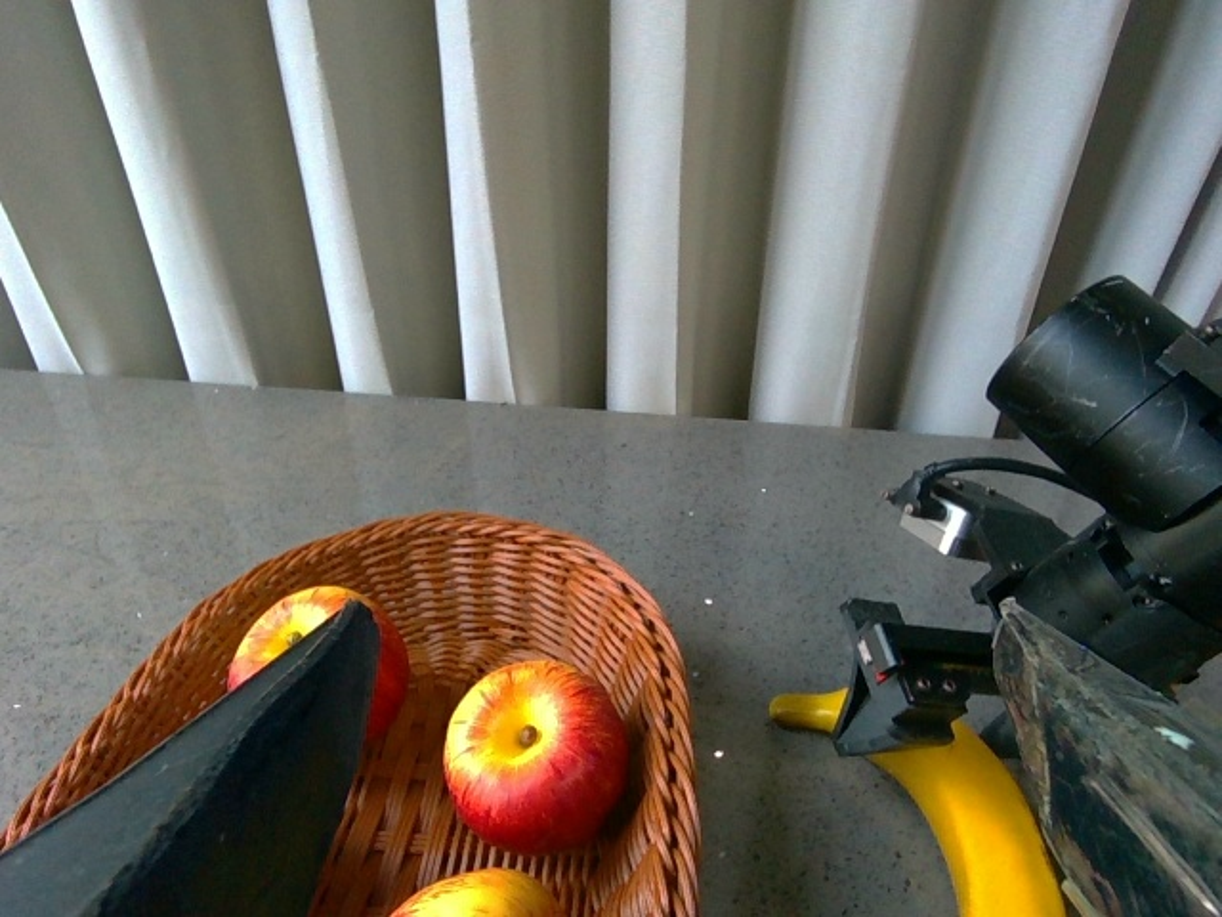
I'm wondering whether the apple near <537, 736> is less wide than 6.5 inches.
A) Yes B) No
A
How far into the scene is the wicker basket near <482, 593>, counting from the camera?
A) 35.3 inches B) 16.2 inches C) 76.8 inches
B
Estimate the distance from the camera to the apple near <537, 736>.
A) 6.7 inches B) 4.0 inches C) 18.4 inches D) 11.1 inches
D
